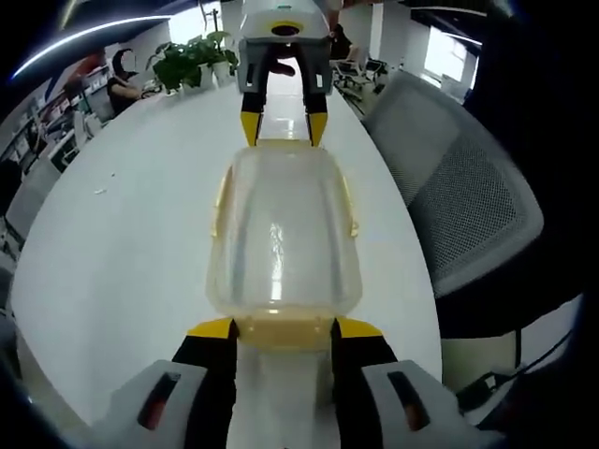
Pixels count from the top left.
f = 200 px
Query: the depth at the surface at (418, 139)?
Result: It's about 293mm away.
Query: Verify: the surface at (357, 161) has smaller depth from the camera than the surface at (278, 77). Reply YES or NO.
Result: YES.
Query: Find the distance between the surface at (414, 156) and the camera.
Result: 303mm or so.
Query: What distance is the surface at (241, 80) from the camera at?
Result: Somewhere near 168mm.
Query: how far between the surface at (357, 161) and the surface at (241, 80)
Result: Straight line: 232mm.
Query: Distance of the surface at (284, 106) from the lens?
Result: 468mm or so.
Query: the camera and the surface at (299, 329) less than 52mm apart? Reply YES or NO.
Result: NO.
